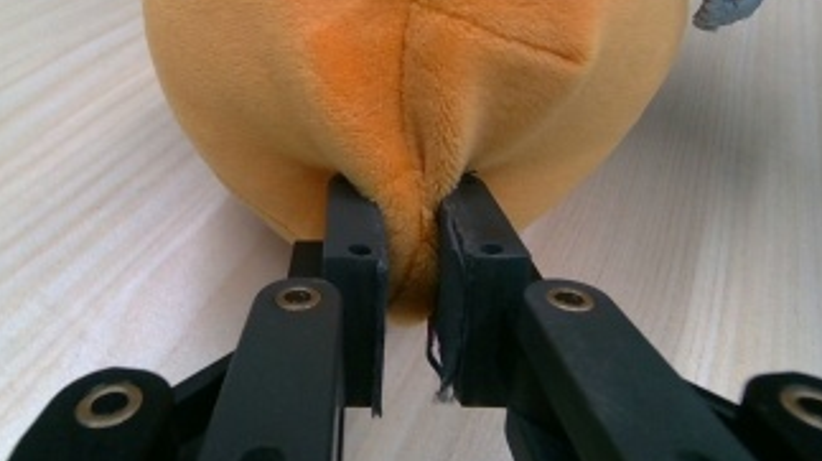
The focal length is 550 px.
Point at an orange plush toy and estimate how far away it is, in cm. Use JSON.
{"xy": [416, 31], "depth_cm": 8.2}
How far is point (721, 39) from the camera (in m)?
0.272
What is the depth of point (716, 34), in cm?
27.5
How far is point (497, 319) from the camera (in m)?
0.078
